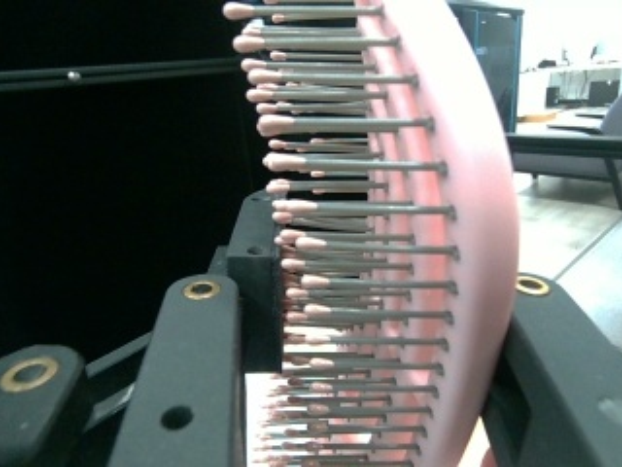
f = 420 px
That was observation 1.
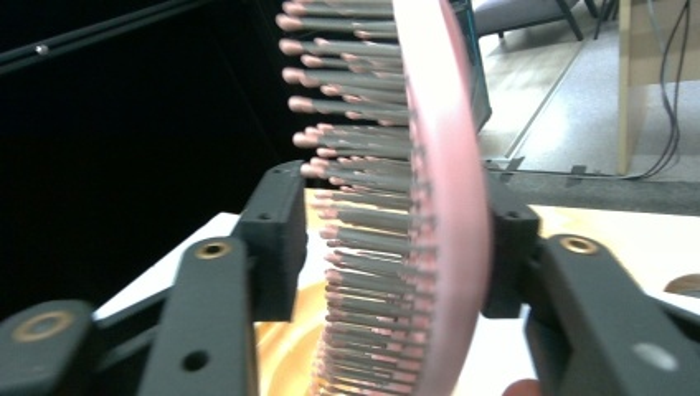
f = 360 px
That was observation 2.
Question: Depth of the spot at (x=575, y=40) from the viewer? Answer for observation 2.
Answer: 272.2cm

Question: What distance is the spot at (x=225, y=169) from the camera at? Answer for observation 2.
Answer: 123.8cm

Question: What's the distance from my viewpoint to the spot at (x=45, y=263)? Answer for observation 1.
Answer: 102.8cm

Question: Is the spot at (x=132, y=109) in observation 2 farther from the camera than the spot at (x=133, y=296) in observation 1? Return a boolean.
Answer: false

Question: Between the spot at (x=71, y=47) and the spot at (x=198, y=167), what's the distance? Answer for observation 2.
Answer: 44.3cm

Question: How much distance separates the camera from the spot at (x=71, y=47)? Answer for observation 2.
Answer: 88.9cm

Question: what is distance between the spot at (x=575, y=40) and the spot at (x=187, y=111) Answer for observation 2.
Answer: 291.1cm

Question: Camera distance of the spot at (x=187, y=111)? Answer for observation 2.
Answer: 112.7cm

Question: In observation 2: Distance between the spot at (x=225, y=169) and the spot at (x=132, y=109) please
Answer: 32.8cm

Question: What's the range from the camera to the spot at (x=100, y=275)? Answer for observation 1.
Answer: 111.5cm

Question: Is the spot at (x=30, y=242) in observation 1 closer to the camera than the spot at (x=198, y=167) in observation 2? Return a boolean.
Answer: true

